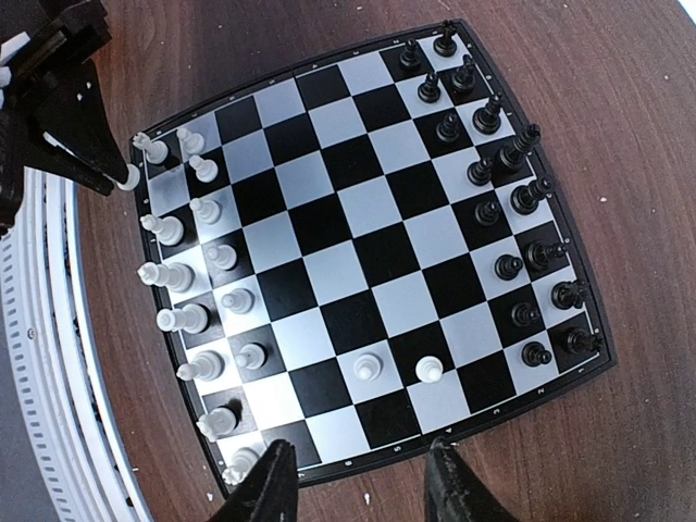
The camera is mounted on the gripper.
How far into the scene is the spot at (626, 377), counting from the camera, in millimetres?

212mm

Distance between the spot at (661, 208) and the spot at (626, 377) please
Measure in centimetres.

13.9cm

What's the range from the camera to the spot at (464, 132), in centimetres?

22.7cm

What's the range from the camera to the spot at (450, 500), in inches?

2.5in

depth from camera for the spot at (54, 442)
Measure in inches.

9.1in

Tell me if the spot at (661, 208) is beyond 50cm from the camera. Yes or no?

no

